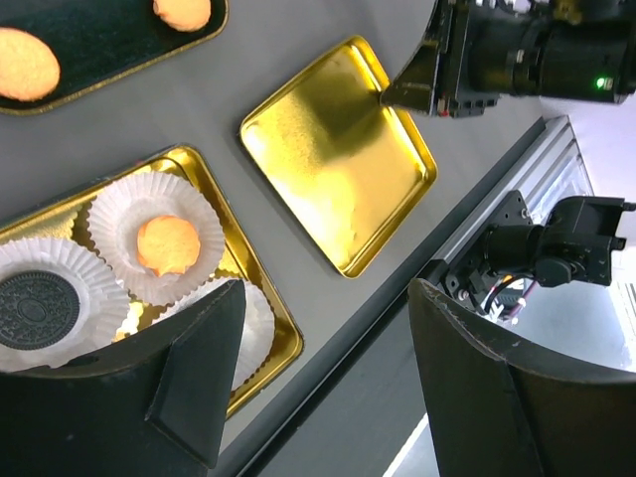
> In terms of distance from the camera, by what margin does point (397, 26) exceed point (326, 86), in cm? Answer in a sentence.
Point (397, 26) sits 5.7 centimeters further back.
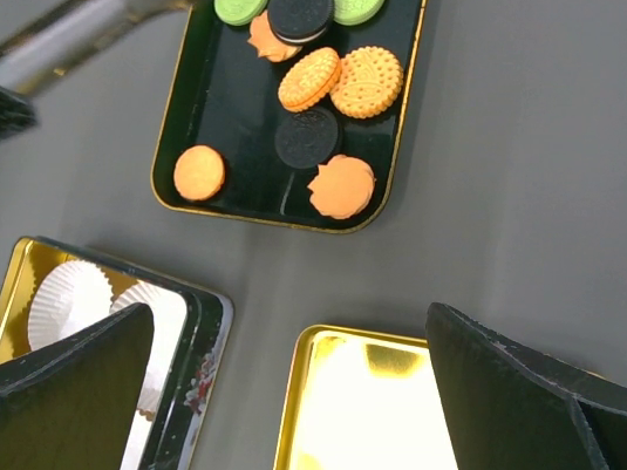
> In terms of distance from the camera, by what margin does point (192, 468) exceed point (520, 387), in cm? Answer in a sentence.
Point (192, 468) sits 22.3 centimeters further back.
